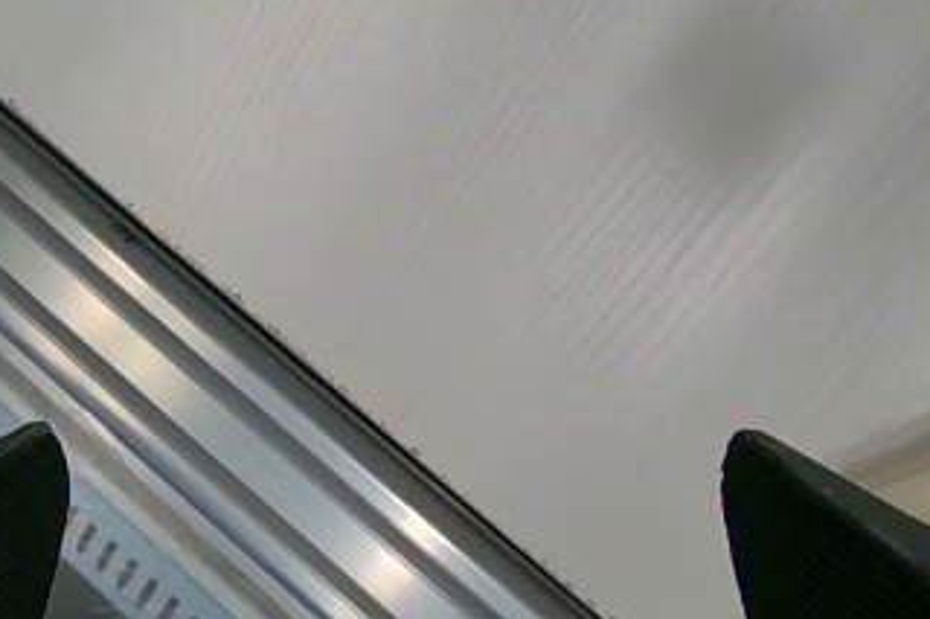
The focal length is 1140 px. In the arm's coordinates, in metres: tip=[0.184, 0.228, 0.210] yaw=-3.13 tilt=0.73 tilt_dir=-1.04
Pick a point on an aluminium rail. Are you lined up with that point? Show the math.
Aluminium rail: pixel (231, 443)
Going straight down, the gripper lands at: (682, 202)
Gap right in the picture ≈ -0.153 m
Gap up in the picture ≈ -0.098 m
Picture right, in the arm's axes = (cos(yaw), sin(yaw)) = (cos(-3.13), sin(-3.13)) = (-1.000, -0.012)
Picture up, in the arm's axes = (-sin(yaw), cos(yaw)) = (0.012, -1.000)
Move = gap right × picture right + gap up × picture up = -0.153 × (-1.000, -0.012) + (-0.098) × (0.012, -1.000) = (0.152, 0.100) m
New position = tip + move = (0.184, 0.228) + (0.152, 0.100) = (0.336, 0.328) m
Distance to move = √(0.152² + 0.100²) = 0.182 m
Lined up (within 0.02 m)? 0.182 ≥ 0.02, so no
